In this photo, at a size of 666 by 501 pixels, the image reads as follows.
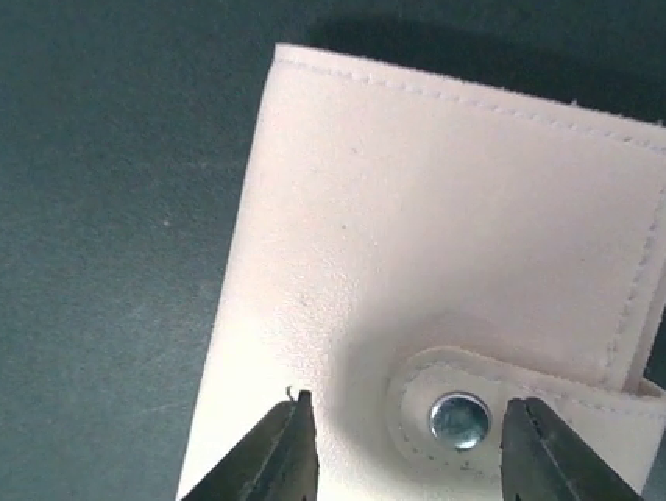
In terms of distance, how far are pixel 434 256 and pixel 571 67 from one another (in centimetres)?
4.4

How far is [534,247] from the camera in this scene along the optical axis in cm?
9.7

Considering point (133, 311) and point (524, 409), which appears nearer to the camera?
point (524, 409)

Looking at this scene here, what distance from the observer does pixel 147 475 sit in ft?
0.470

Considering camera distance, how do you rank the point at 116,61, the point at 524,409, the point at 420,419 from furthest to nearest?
1. the point at 116,61
2. the point at 420,419
3. the point at 524,409

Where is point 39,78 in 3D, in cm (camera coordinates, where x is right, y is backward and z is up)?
(-6.2, -13.4, 3.7)

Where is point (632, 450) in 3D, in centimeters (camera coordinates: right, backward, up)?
(5.1, -10.2, -3.4)

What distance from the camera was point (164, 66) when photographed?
0.415 feet

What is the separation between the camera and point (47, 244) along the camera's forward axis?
0.140 meters

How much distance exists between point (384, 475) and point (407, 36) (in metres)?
0.080

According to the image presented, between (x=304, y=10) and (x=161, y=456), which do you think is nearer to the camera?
(x=304, y=10)

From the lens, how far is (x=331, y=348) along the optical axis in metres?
0.109

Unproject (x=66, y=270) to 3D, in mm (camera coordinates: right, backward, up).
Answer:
(-58, -140, -4)

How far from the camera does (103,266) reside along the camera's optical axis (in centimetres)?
13.7

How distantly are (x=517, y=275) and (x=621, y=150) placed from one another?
0.026 meters

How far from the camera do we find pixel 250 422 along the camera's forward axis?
0.385 ft

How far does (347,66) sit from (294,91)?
10mm

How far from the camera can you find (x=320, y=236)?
4.15 inches

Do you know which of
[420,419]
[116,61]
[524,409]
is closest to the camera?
[524,409]

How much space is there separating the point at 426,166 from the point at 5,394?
0.113m

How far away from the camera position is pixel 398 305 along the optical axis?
0.104 meters

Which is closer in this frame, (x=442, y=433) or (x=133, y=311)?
(x=442, y=433)

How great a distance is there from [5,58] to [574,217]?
0.399 feet
